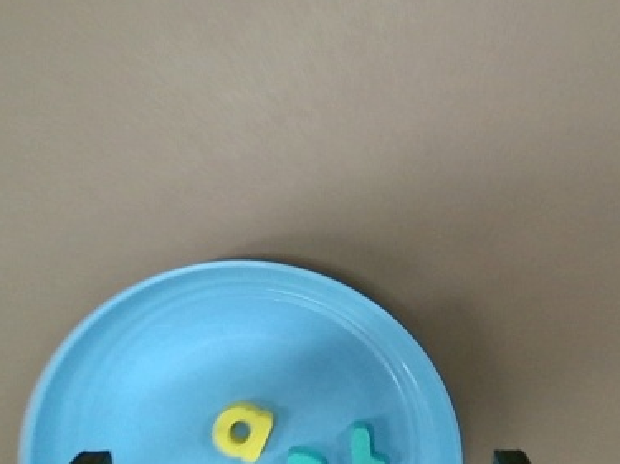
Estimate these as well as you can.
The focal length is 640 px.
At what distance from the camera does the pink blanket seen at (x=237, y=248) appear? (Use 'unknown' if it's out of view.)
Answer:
unknown
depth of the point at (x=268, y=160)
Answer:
29.4 cm
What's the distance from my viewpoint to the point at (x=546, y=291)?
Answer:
29.8 cm
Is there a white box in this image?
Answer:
No
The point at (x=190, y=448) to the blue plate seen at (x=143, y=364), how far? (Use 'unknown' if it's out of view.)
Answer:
4.7 cm
